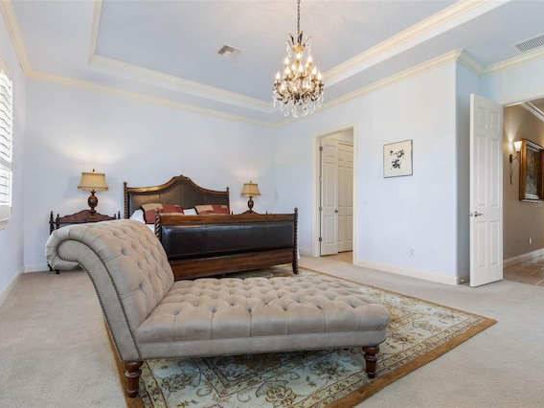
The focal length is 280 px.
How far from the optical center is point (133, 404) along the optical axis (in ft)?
4.49

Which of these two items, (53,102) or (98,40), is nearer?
(98,40)

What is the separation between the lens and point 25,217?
4.01m

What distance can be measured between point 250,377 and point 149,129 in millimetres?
4706

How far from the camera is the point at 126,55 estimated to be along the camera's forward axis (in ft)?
12.9

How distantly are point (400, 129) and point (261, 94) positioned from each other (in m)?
2.59

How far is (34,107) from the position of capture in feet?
13.4

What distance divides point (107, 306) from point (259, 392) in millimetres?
909

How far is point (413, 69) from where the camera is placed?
4071 millimetres

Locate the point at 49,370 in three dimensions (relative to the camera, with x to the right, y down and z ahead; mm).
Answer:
(-1339, 998, 1639)

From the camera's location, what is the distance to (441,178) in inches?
152

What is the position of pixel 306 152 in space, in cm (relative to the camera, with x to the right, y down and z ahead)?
(73, -108, 595)

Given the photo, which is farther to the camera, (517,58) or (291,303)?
(517,58)

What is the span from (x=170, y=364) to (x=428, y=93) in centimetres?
440

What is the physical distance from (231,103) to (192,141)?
3.48ft

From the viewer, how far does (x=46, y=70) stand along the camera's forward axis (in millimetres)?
4007

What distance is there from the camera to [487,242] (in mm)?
3787

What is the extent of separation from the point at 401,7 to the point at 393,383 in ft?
11.5

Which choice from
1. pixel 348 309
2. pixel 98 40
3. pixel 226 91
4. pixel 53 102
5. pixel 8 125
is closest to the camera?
pixel 348 309

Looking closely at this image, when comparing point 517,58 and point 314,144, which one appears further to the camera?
point 314,144

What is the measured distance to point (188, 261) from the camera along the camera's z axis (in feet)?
10.9

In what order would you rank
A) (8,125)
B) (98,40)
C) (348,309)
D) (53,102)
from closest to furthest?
(348,309), (8,125), (98,40), (53,102)

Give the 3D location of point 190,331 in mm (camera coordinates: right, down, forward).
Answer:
(-425, 661, 1440)
